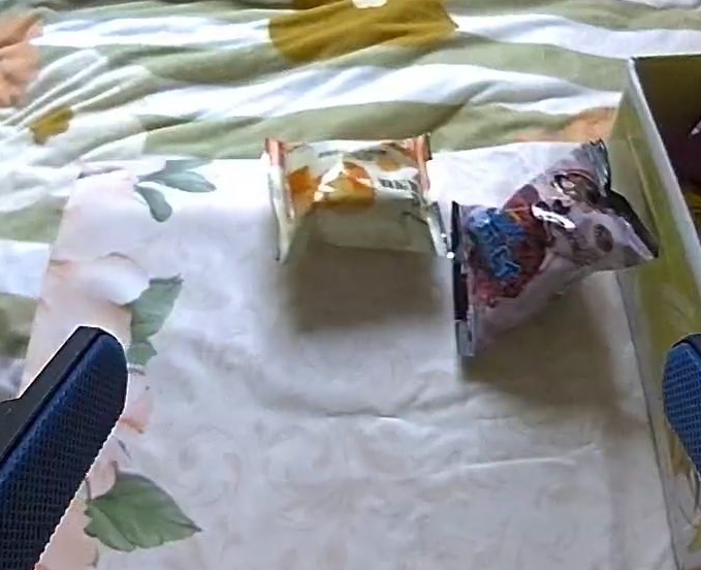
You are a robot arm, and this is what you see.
Pixel (583, 285) and pixel (89, 36): which is further from the camera?

pixel (89, 36)

Checking: how far is pixel (637, 467) from my camera right now, in cm?

36.8 centimeters

Could you work out the distance between pixel (223, 320) and pixel (89, 36), in cm?

68.0 centimeters

What's the depth to pixel (186, 457), in cm?

38.2 centimeters

